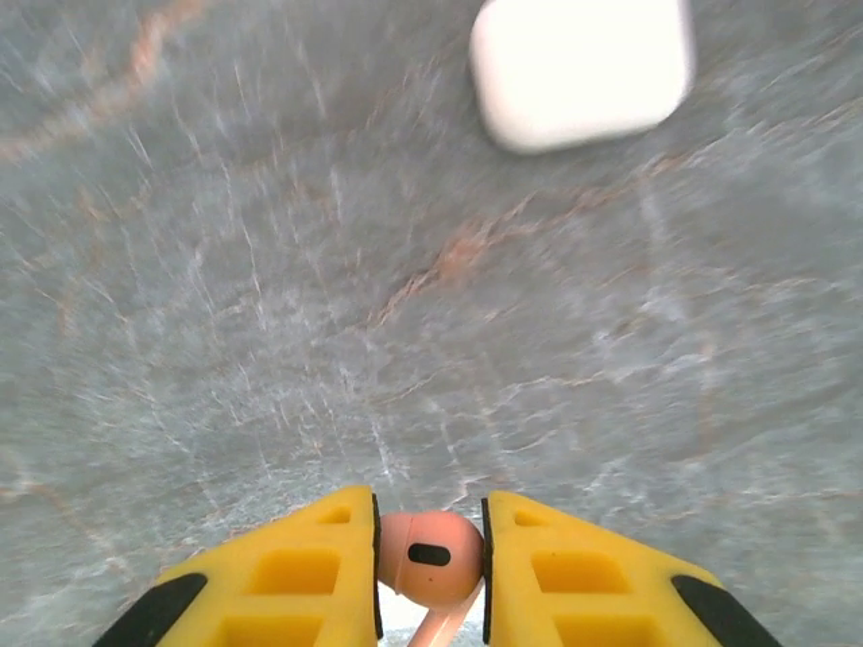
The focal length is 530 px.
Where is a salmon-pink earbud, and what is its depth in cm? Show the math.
Pixel: (429, 549)
Opposite edges: (430, 511), (430, 608)
Apparent span = 608 - 511 = 97 px
Actual span ≈ 1.5 cm
Depth = focal length × actual span / apparent span = 530 × 1.5 / 97 = 8.2 cm
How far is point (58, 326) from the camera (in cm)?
16.3
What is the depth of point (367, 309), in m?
0.165
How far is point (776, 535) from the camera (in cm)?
17.3
